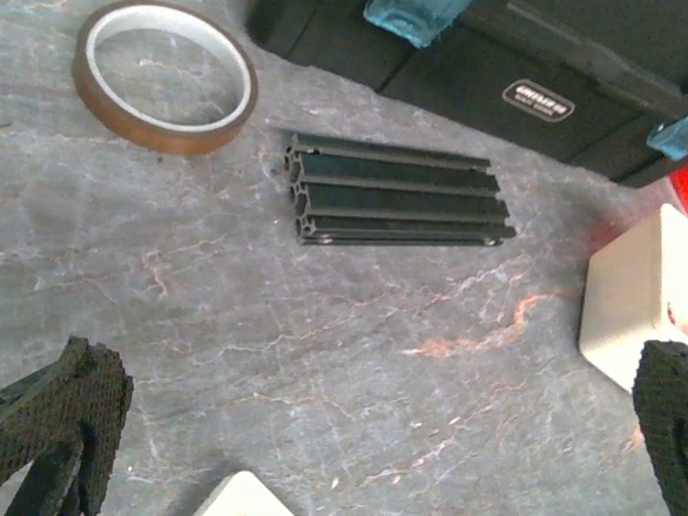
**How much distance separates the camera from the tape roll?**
The camera is 26.1 cm from the tape roll.

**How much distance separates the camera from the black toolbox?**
The camera is 32.1 cm from the black toolbox.

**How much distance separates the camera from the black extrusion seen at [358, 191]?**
The camera is 30.7 cm from the black extrusion seen at [358, 191].

